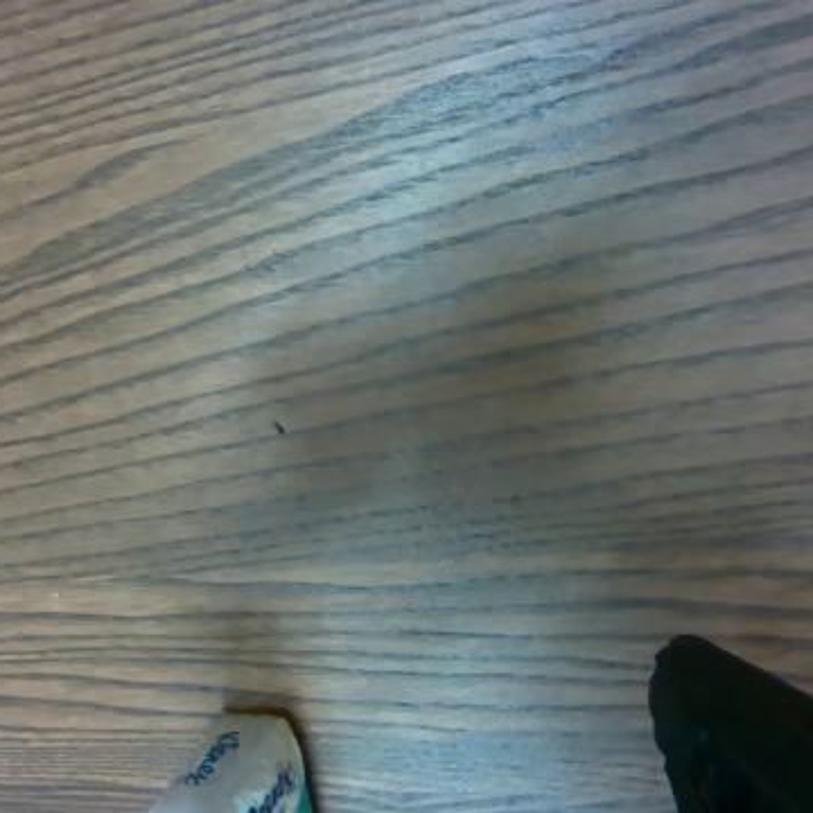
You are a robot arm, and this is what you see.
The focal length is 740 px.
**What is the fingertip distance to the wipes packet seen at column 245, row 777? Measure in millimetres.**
117 mm

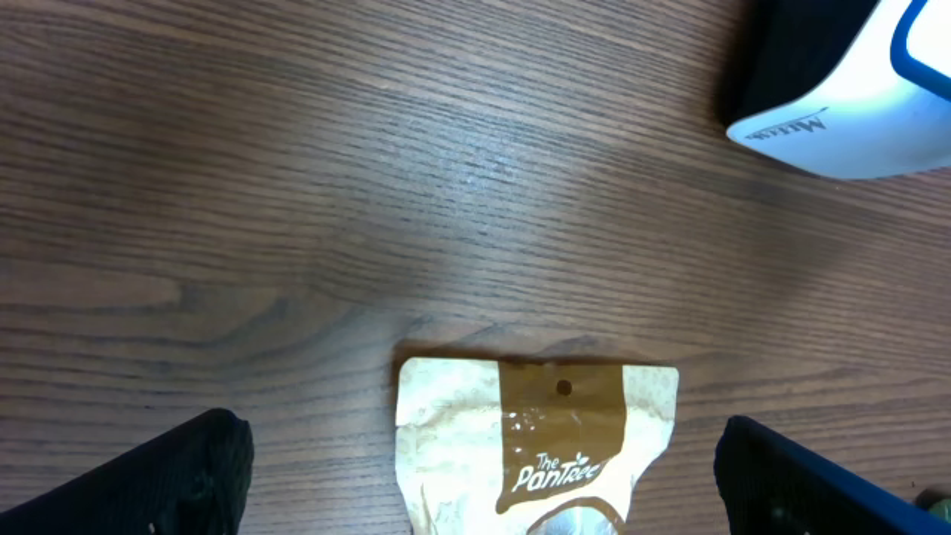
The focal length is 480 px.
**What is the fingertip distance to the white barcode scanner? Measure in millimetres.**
183 mm

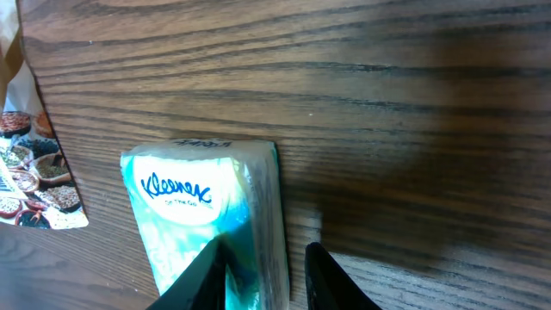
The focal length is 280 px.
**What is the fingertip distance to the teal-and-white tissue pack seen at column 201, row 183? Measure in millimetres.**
35 mm

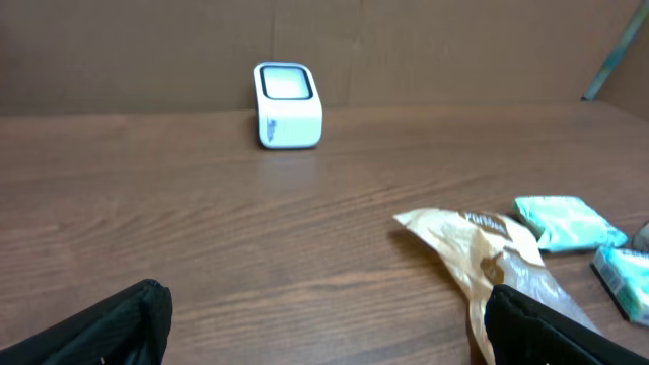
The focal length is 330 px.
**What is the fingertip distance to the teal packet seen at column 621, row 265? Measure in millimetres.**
367 mm

